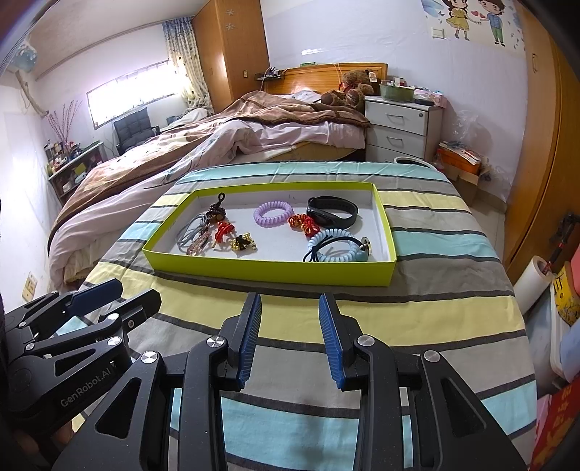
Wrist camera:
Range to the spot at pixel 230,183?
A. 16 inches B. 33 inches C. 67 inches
A
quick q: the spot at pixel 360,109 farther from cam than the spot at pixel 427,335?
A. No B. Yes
B
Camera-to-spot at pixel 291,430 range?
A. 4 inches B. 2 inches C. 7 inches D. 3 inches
A
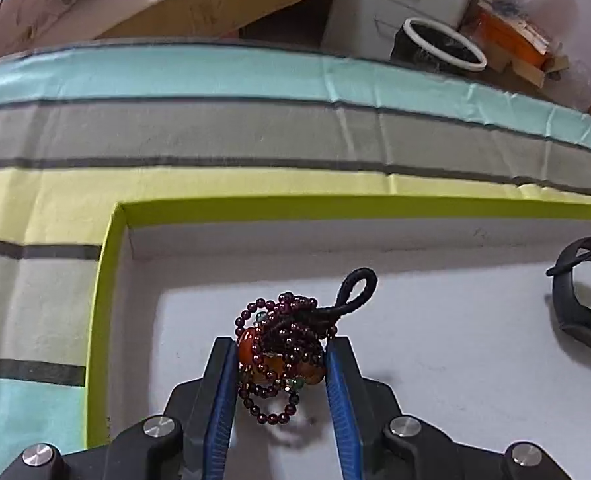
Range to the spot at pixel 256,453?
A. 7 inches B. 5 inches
B
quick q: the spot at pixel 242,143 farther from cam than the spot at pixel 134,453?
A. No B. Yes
B
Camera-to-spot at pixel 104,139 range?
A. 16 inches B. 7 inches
B
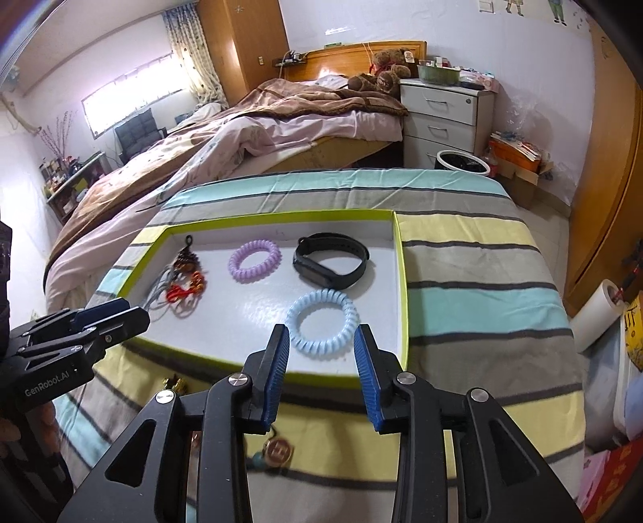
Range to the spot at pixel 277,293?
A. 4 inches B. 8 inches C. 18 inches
B
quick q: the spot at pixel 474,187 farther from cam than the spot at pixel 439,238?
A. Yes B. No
A
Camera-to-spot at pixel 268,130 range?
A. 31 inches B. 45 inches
A
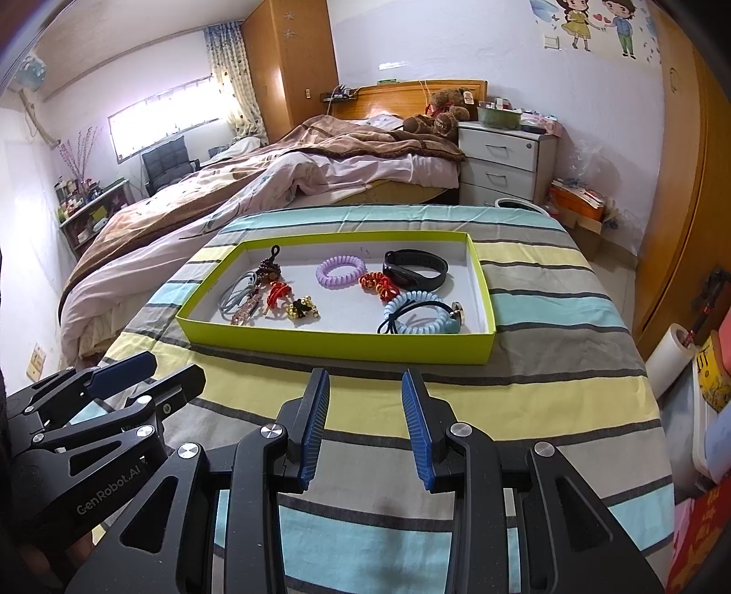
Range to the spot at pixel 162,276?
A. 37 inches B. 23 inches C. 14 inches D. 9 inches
B
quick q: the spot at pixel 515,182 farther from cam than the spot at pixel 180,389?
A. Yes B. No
A
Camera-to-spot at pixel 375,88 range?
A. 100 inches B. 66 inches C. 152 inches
B
